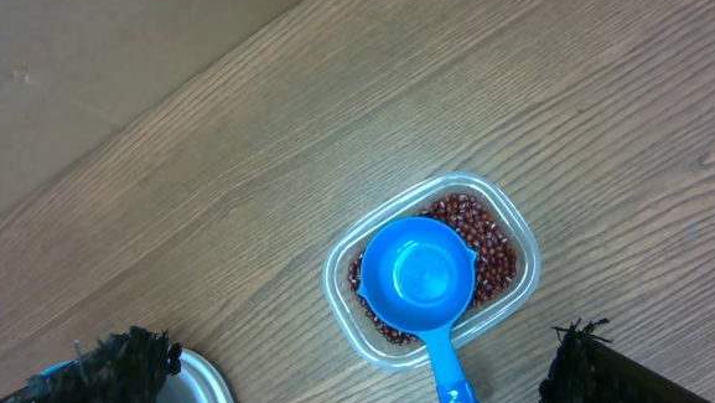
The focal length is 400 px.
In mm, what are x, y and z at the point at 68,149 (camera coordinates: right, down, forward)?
(-347, -62, 484)

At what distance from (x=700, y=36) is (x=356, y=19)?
1.075 feet

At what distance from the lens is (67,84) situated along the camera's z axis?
41.4 centimetres

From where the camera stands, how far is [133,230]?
0.46 m

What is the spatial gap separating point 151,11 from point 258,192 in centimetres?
20.4

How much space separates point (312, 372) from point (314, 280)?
8.7cm

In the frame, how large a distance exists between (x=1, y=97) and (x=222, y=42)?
21.8 centimetres

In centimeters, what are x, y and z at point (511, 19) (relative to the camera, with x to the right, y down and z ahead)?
(15.5, -18.4, 40.1)

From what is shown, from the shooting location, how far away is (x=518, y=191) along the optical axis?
1.208 feet

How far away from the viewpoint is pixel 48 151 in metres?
0.47

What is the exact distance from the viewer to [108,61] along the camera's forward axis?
1.359ft

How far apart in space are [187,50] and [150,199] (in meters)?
0.17

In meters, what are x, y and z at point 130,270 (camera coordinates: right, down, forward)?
(-0.255, 0.078, 0.453)

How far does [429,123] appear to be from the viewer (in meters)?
0.40

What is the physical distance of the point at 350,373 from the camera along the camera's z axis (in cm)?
37.5

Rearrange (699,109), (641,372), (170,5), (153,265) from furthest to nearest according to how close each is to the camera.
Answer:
(153,265), (170,5), (699,109), (641,372)

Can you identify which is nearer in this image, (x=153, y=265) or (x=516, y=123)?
(x=516, y=123)

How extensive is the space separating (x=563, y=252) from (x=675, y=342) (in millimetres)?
108

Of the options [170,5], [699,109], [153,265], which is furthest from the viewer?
[153,265]

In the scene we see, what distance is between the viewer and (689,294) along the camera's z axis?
321 mm

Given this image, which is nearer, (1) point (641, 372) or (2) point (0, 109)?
(1) point (641, 372)

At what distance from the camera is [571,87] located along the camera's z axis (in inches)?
14.75

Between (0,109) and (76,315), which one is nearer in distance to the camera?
(0,109)
